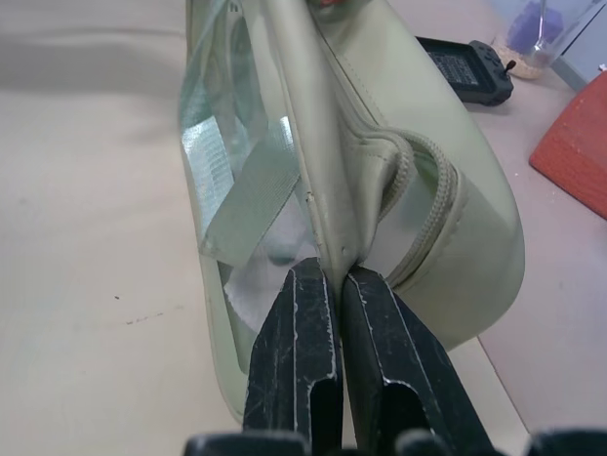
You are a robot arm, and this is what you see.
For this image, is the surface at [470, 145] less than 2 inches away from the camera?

No

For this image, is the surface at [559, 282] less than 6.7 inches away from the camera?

No

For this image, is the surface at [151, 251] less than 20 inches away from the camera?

Yes

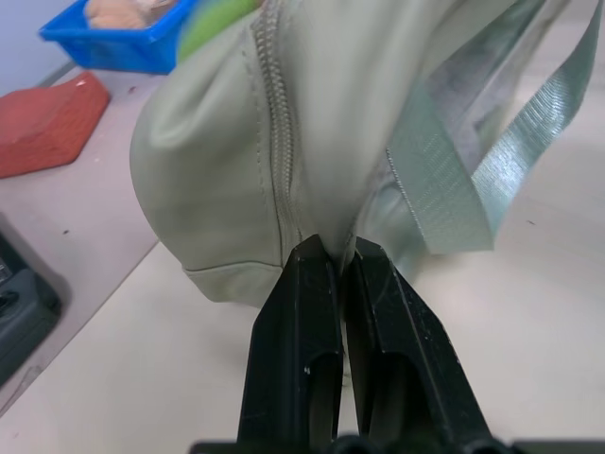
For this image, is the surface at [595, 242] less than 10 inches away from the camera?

Yes

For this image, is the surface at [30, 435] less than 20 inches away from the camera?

Yes

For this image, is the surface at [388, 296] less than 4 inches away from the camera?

Yes

